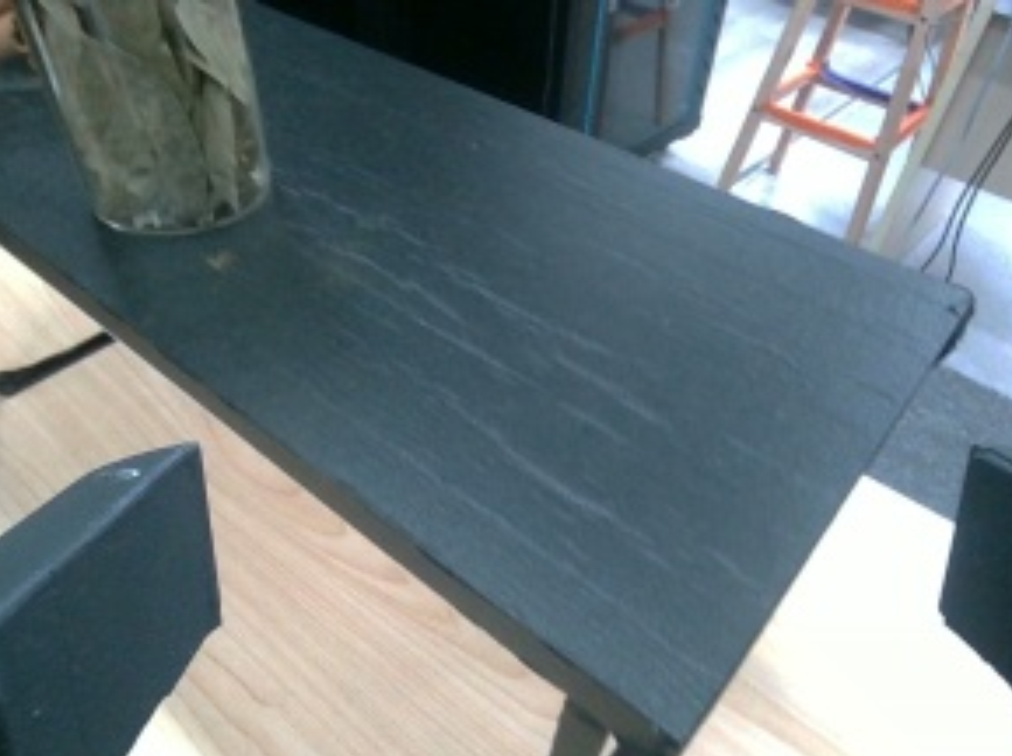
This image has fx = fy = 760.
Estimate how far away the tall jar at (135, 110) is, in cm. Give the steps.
Real span ≈ 6.3 cm
Edge pixels: (64, 125), (253, 87)
Span in the image = sqrt((253 - 64)^2 + (125 - 87)^2) = 193 px
Depth = focal length * real span / span in the image = 760 * 6.3 / 193 = 24.8 cm
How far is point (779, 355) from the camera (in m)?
0.24
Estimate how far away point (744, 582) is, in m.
0.18
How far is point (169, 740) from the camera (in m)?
0.36
